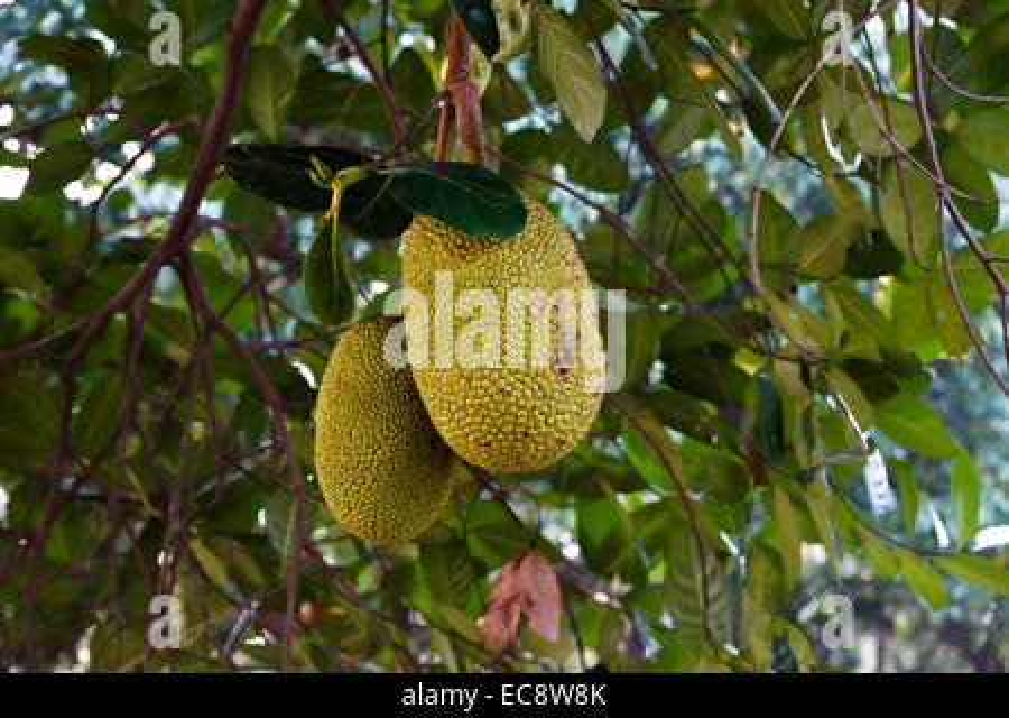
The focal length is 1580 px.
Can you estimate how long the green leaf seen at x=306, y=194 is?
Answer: 0.22 m.
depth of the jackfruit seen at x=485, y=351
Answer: 1.74 m.
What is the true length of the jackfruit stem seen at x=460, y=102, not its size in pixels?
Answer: 0.17 m.
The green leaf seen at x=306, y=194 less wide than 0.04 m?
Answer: No.
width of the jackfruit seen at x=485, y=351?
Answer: 0.22 m.
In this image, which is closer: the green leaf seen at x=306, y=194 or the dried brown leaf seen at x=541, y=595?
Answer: The green leaf.
